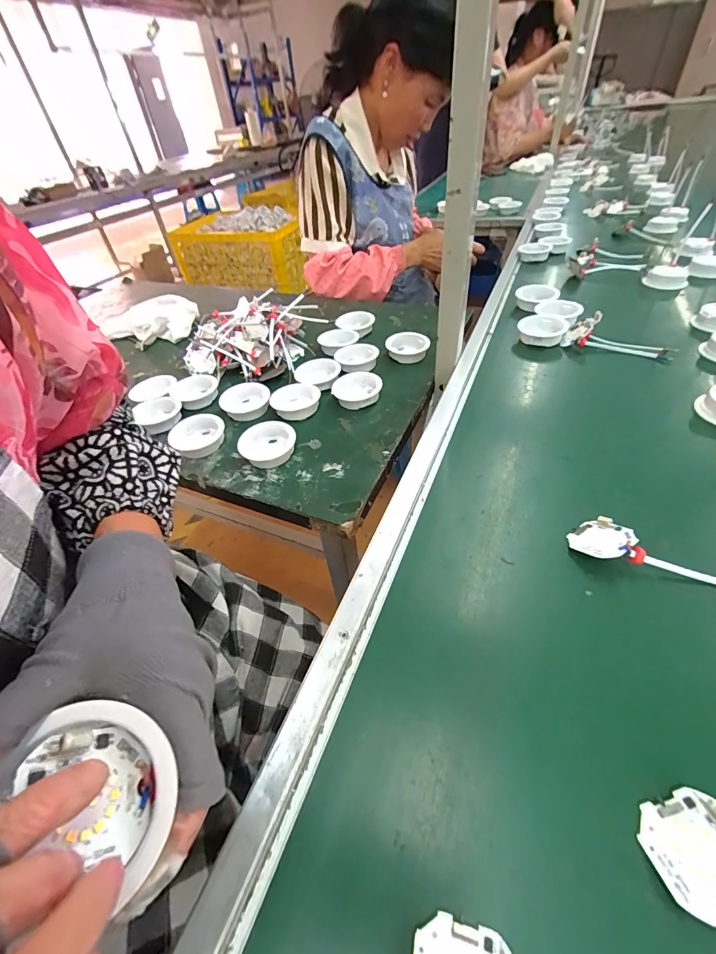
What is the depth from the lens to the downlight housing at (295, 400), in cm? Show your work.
Opposite edges: (269, 402), (319, 402)
Real size across the line of sight ≈ 7.7 cm
Size in pixels = 319 - 269 = 50 px
Focal length ≈ 390 px
Distance from the camera = focal length · real size / size in pixels = 390 · 7.7 / 50 = 60.1 cm
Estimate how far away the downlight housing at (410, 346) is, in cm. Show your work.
Opposite edges: (384, 344), (430, 344)
Real size across the line of sight ≈ 7.9 cm
Size in pixels = 430 - 384 = 46 px
Distance from the camera = focal length · real size / size in pixels = 390 · 7.9 / 46 = 67.0 cm
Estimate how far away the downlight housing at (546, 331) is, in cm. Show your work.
Opposite edges: (517, 325), (568, 331)
Real size across the line of sight ≈ 8.4 cm
Size in pixels = √((568 - 517)² + (331 - 325)²) = 51 px
Distance from the camera = focal length · real size / size in pixels = 390 · 8.4 / 51 = 64.2 cm
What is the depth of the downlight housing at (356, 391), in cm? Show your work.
Opposite edges: (330, 389), (381, 389)
Real size across the line of sight ≈ 7.5 cm
Size in pixels = 381 - 330 = 51 px
Distance from the camera = focal length · real size / size in pixels = 390 · 7.5 / 51 = 57.4 cm
